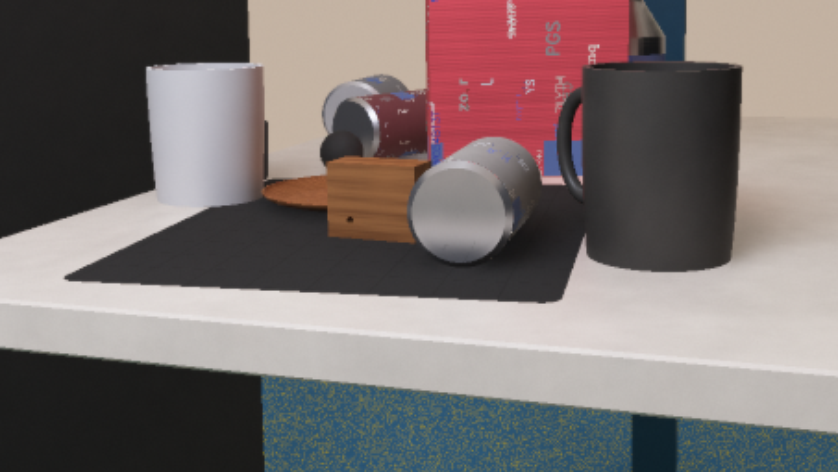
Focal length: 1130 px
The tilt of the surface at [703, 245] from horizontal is 86 degrees.
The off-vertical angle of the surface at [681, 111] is 0 degrees.
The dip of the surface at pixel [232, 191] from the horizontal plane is 87 degrees.
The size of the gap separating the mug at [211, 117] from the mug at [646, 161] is 27 cm.
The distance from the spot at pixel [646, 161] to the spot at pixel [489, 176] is 9 cm.
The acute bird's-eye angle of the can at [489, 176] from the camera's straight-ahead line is 15 degrees.
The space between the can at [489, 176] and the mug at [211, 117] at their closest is 19 cm.
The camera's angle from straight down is 78 degrees.
